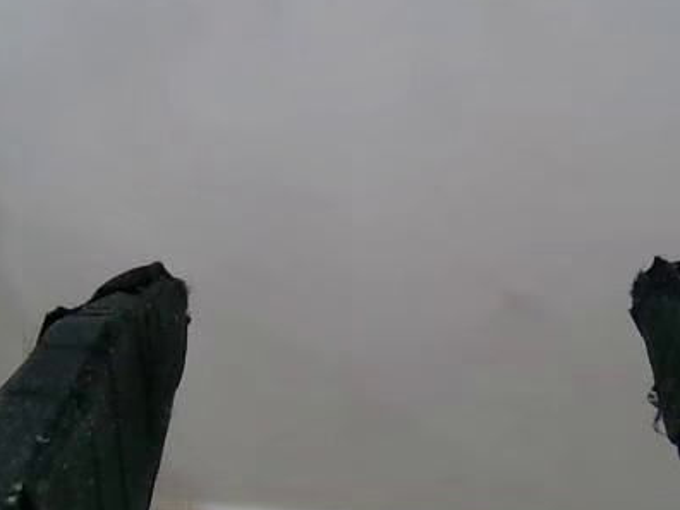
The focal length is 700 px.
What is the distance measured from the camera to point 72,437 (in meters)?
0.067

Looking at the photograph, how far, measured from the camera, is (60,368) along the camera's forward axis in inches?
2.90

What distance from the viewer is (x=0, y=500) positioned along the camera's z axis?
0.060 meters

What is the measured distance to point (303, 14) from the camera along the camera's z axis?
1.332ft

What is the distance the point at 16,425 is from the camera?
2.62 inches

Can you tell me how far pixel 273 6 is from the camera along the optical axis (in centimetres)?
40.4

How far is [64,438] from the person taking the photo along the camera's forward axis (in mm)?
66

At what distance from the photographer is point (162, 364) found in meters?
0.096
